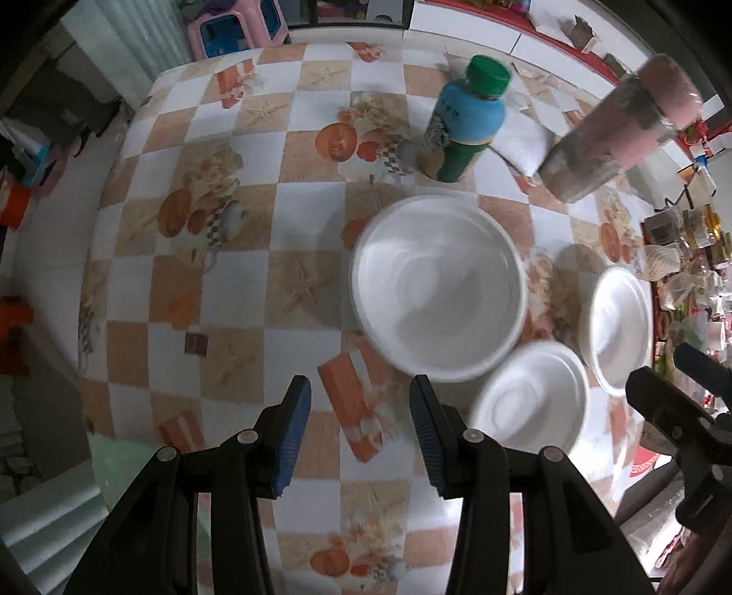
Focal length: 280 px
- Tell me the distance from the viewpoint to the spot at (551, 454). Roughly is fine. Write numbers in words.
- Sixty millimetres.
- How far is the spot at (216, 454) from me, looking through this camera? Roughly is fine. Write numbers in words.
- Sixty-five millimetres.
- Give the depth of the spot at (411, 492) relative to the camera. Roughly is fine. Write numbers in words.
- Two hundred fourteen millimetres.
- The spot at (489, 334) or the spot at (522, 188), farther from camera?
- The spot at (522, 188).
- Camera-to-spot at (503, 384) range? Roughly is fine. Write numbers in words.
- Two hundred fifteen millimetres.
